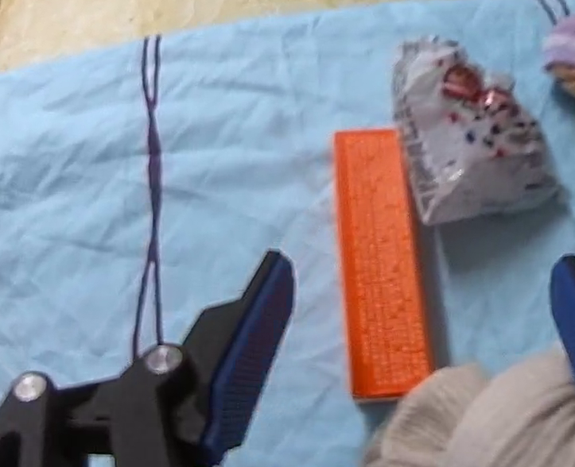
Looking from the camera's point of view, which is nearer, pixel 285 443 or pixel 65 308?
pixel 285 443

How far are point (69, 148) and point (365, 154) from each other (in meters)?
0.137

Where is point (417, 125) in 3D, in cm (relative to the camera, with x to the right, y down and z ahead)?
(4.3, -3.6, 15.6)

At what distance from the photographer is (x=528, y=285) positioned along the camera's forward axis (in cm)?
16.1

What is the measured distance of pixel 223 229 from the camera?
18.7 centimetres

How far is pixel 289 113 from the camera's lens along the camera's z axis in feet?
0.659

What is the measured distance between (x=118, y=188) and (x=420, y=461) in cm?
15.2

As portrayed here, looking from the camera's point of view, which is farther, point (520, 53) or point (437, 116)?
point (520, 53)

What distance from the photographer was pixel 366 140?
0.165 metres

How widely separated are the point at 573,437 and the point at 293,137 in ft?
0.486

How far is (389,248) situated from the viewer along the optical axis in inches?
5.94

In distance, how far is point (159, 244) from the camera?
18.8 cm

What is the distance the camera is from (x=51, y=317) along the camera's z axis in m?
0.183

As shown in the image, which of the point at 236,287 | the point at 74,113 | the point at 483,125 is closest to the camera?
the point at 483,125

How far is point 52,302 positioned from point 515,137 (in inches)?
7.46

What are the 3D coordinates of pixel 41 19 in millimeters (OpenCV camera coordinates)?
(-866, -639, 1382)

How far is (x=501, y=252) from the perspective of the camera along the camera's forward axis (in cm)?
16.7

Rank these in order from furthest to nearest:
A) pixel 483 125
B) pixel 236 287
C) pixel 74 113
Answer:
pixel 74 113, pixel 236 287, pixel 483 125

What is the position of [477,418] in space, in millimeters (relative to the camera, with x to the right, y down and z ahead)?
(44, 48, 110)

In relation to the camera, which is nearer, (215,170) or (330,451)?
(330,451)

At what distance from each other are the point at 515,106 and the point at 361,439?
127 mm

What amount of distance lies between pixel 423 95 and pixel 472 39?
0.075m

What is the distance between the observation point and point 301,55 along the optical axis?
211 mm
